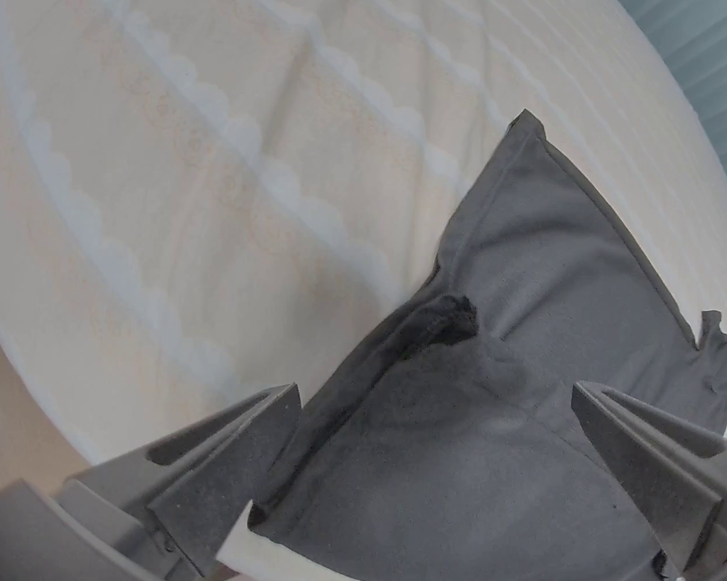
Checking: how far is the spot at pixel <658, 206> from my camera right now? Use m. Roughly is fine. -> 0.24m.
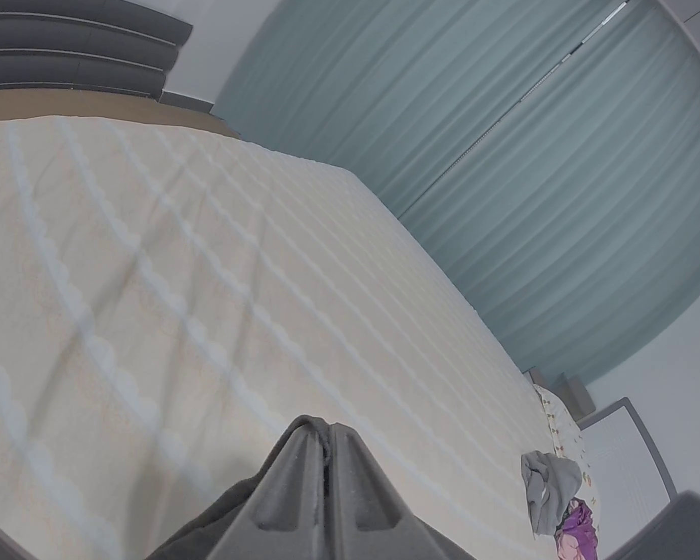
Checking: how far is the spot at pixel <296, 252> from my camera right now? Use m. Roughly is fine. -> 0.40m.
